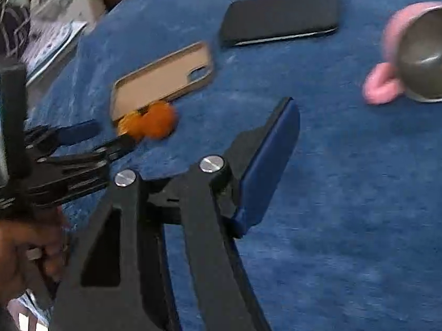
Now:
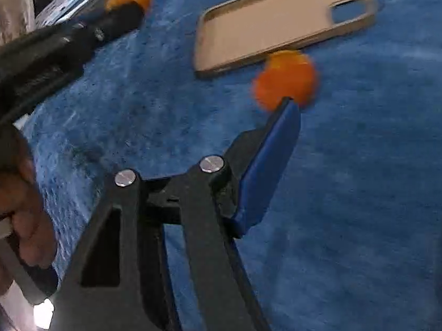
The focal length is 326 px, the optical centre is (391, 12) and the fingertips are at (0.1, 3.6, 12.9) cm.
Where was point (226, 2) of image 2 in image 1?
[129, 74]
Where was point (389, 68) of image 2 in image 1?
[216, 109]
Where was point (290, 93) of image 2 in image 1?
[157, 126]
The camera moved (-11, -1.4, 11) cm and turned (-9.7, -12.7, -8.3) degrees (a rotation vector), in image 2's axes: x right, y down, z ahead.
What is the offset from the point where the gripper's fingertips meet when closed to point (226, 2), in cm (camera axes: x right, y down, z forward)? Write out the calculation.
In image 1: (129, 74)
Lens distortion: too large to triangulate
Depth by eye ~ 25.7 cm
Right of the camera ~ -14.4 cm
Down from the camera ~ -0.9 cm
Offset = (right, down, depth) - fingertips = (-14.4, -0.9, 25.7) - (0.1, 3.6, 12.9) = (-14.5, -4.5, 12.8) cm
If I closed now, would that point be between the fingertips? no
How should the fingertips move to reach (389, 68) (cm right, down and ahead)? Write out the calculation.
In image 1: (216, 109)
Lens distortion: too large to triangulate
Depth by eye ~ 20.3 cm
Right of the camera = (x - centre x) * depth / focal length = (389 - 391) * 20.3 / 326 = -0.1 cm
Down from the camera = (y - centre y) * depth / focal length = (68 - 12) * 20.3 / 326 = 3.5 cm
Offset = (right, down, depth) - fingertips = (-0.1, 3.5, 20.3) - (0.1, 3.6, 12.9) = (-0.2, -0.1, 7.4) cm
If I closed now, would that point be between the fingertips? no
